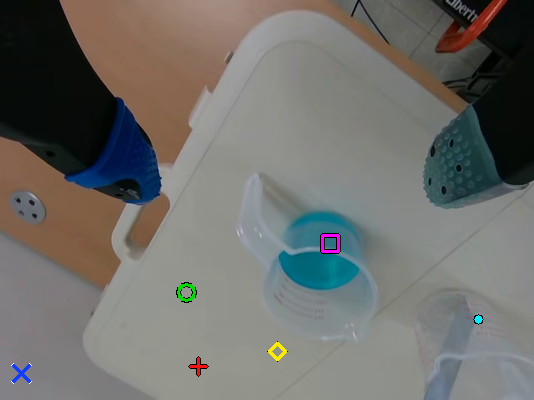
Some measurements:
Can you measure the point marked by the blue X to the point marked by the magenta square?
about 0.600 m
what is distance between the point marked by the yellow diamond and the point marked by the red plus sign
about 0.123 m
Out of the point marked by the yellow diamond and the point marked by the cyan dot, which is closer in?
the point marked by the cyan dot
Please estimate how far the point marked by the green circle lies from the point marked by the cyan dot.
about 0.306 m
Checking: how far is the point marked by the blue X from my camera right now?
about 0.544 m
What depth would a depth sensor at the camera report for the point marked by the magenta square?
about 0.259 m
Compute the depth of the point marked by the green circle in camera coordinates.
about 0.400 m
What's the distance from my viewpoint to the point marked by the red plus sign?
about 0.454 m
